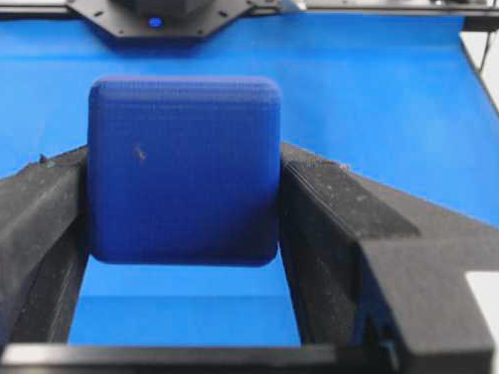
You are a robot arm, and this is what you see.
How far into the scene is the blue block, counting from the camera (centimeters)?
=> About 13.8 centimetres
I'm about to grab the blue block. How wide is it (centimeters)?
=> About 4.2 centimetres
